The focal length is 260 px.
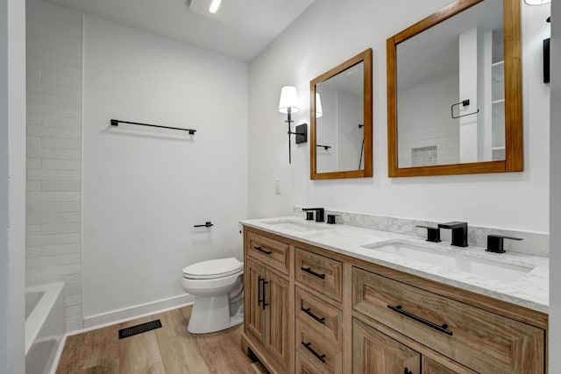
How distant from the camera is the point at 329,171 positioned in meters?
1.92

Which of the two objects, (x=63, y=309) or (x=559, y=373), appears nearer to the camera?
(x=559, y=373)

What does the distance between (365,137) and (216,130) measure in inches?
67.3

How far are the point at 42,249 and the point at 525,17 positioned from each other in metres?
3.14

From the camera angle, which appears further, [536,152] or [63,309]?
[63,309]

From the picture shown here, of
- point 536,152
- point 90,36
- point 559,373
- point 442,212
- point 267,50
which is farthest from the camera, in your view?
point 267,50

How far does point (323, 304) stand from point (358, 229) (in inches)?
21.7

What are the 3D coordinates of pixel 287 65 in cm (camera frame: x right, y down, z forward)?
(6, -111, 234)

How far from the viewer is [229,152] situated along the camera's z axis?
112 inches

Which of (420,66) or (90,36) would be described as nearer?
(420,66)

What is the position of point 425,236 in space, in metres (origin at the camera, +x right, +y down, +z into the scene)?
(0.72, 0.25, 1.29)

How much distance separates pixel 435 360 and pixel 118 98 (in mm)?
2739

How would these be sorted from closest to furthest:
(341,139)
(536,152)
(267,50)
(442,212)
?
(536,152)
(442,212)
(341,139)
(267,50)

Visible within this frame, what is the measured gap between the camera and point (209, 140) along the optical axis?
8.95 feet

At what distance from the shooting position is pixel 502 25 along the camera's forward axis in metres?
1.05

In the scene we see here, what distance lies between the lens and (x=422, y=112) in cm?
134

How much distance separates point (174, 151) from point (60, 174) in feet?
2.93

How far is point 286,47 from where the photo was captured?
2.35 m

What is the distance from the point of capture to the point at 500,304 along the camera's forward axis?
2.03ft

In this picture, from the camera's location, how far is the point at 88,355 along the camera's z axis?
1788 millimetres

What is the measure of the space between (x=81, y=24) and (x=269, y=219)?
87.4 inches

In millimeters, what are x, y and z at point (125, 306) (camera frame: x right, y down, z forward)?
(-1367, 1054, 2277)

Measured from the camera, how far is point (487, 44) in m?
1.11
